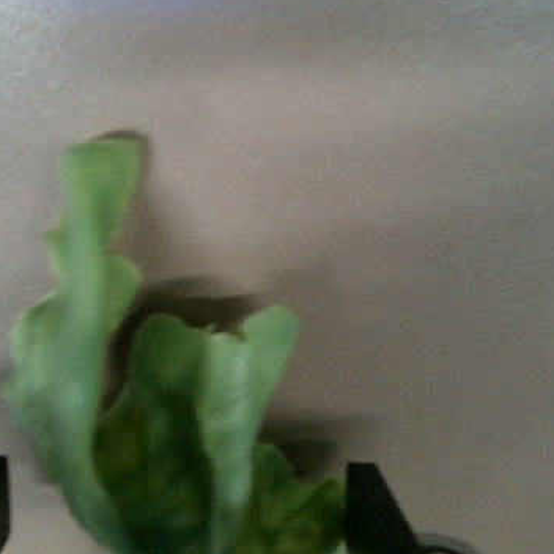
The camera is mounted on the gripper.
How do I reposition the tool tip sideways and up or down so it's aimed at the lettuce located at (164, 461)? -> 0.0 cm left / 2.5 cm up
